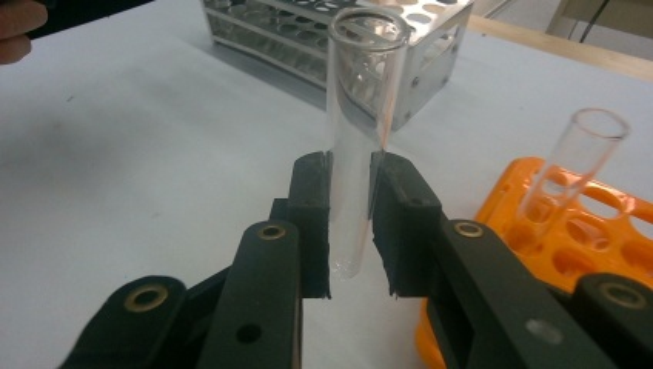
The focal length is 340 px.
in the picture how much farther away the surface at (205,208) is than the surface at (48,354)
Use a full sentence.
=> Depth-wise, the surface at (205,208) exceeds the surface at (48,354) by 6.0cm.
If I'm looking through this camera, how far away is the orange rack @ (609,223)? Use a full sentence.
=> The orange rack @ (609,223) is at a depth of 15.5cm.
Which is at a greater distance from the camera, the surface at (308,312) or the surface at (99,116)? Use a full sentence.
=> Between the surface at (308,312) and the surface at (99,116), the greater distance from the camera belongs to the surface at (99,116).
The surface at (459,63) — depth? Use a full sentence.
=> The distance from the camera to the surface at (459,63) comes out to 34.7cm.
